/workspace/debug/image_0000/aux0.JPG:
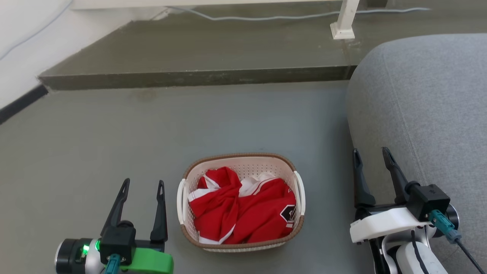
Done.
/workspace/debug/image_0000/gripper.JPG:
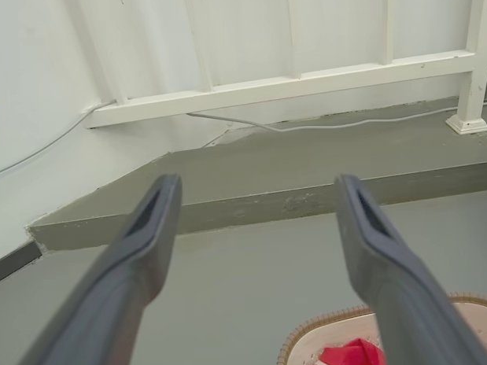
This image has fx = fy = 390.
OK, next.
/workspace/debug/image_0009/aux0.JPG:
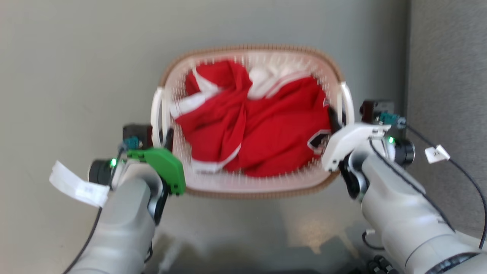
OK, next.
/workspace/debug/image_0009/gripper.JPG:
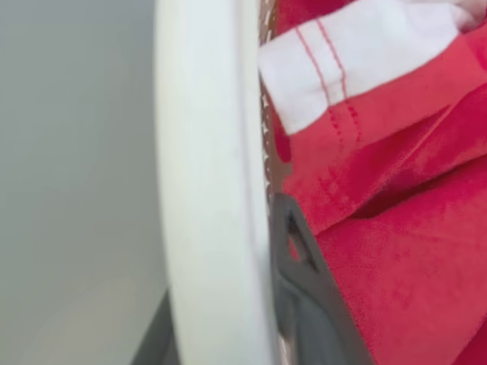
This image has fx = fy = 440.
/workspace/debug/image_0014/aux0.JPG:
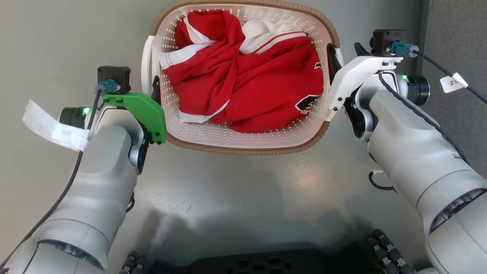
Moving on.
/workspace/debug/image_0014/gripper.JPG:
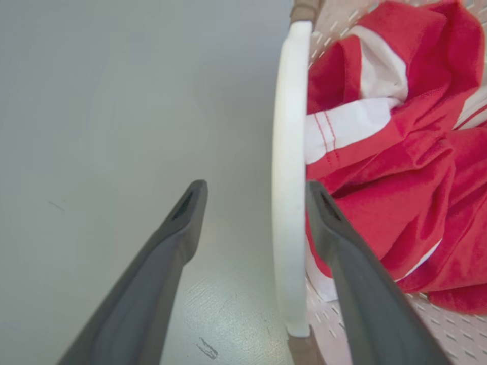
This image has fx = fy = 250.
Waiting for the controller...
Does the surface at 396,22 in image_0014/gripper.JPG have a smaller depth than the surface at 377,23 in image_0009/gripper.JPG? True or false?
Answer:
False
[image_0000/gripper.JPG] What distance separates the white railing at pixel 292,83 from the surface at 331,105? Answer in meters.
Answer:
0.298
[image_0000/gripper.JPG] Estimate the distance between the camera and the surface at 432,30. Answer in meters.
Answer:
0.972
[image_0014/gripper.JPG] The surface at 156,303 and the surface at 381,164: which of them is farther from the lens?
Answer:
surface at 381,164
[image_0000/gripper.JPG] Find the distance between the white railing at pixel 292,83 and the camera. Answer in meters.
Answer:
0.797
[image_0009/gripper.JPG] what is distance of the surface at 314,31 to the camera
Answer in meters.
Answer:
0.094
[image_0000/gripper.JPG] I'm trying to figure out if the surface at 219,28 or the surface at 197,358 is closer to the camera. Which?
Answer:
surface at 197,358
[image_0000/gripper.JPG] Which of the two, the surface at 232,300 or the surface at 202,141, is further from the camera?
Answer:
surface at 202,141
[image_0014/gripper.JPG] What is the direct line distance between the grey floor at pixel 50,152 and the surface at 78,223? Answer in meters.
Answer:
0.067
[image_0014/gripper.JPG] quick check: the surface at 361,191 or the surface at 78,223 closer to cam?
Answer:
surface at 361,191
